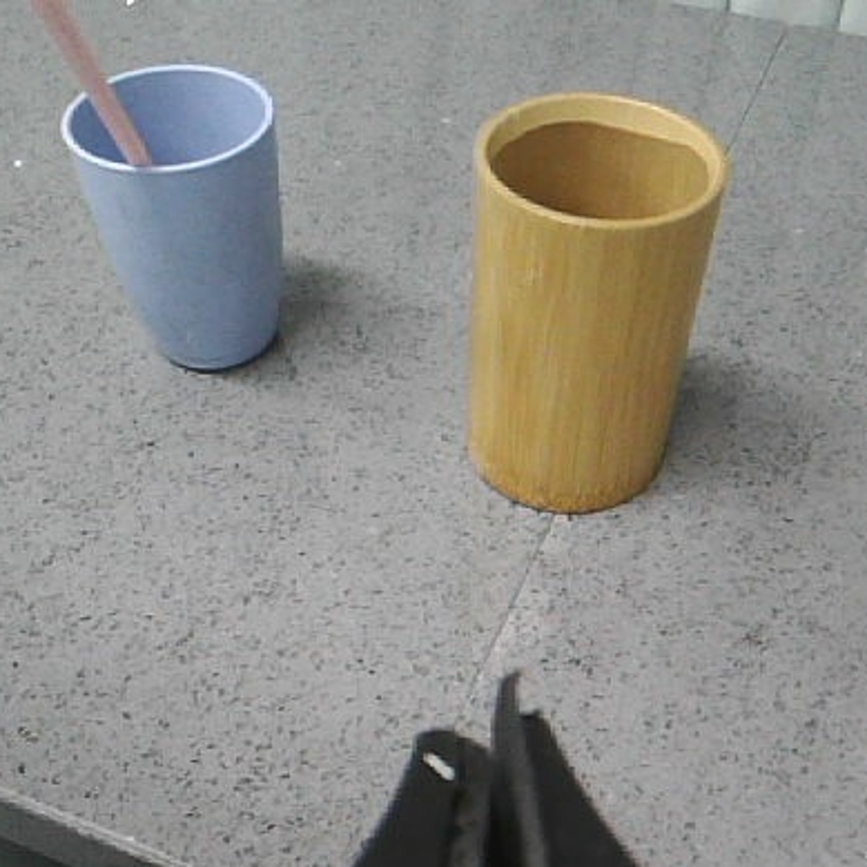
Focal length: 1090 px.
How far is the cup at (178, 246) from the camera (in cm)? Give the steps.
Real span ≈ 12.2 cm
Endpoints: (162, 65), (190, 369)
Apparent span = √((190 - 162)² + (369 - 65)²) = 305 px
Depth = focal length · real span / apparent span = 1090 · 12.2 / 305 = 43.6 cm
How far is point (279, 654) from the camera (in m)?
0.382
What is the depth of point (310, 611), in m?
0.394
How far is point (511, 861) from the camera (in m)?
0.091
